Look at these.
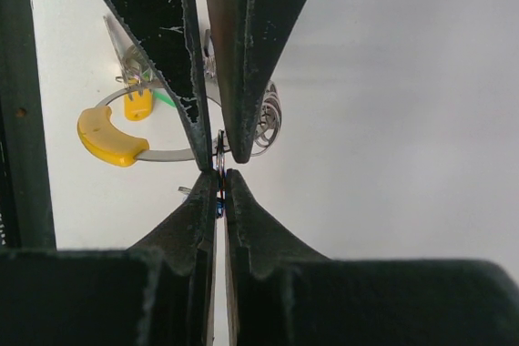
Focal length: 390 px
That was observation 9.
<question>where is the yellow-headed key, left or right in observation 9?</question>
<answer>left</answer>
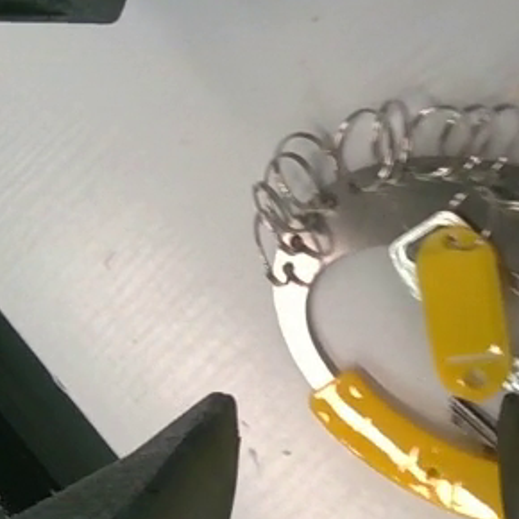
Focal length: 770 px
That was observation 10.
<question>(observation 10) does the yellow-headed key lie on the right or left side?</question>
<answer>right</answer>
